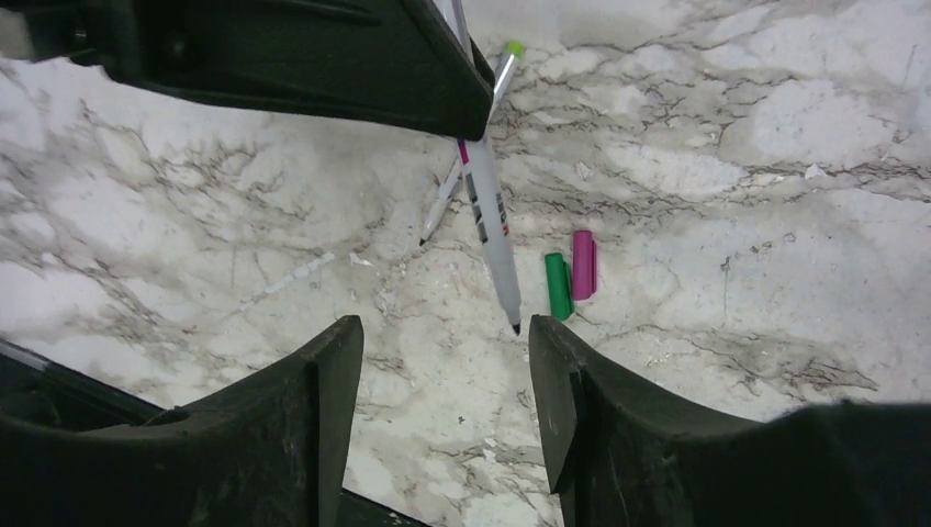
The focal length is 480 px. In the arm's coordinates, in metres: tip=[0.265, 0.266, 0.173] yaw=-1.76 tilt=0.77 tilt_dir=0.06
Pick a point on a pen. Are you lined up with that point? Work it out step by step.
Pen: pixel (447, 191)
Spot straight below the gripper: (513, 262)
Gap right in the picture ≈ -0.040 m
Gap up in the picture ≈ 0.045 m
Picture right, in the arm's axes = (cos(yaw), sin(yaw)) = (cos(-1.76), sin(-1.76)) = (-0.188, -0.982)
Picture up, in the arm's axes = (-sin(yaw), cos(yaw)) = (0.982, -0.188)
Move = gap right × picture right + gap up × picture up = -0.040 × (-0.188, -0.982) + 0.045 × (0.982, -0.188) = (0.052, 0.031) m
Target = tip + move = (0.265, 0.266) + (0.052, 0.031) = (0.317, 0.297) m
Distance to move = √(0.052² + 0.031²) = 0.061 m
Lined up (within 0.02 m)? 0.061 ≥ 0.02, so no
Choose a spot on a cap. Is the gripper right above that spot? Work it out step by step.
Cap: pixel (583, 242)
Spot straight below the gripper: (513, 262)
Gap right in the picture ≈ 0.042 m
Gap up in the picture ≈ 0.015 m
Picture right, in the arm's axes = (cos(yaw), sin(yaw)) = (cos(-1.76), sin(-1.76)) = (-0.188, -0.982)
Picture up, in the arm's axes = (-sin(yaw), cos(yaw)) = (0.982, -0.188)
Move = gap right × picture right + gap up × picture up = 0.042 × (-0.188, -0.982) + 0.015 × (0.982, -0.188) = (0.007, -0.044) m
Target = tip + move = (0.265, 0.266) + (0.007, -0.044) = (0.272, 0.222) m
Distance to move = √(0.007² + (-0.044)²) = 0.045 m
Lined up (within 0.02 m)? 0.045 ≥ 0.02, so no
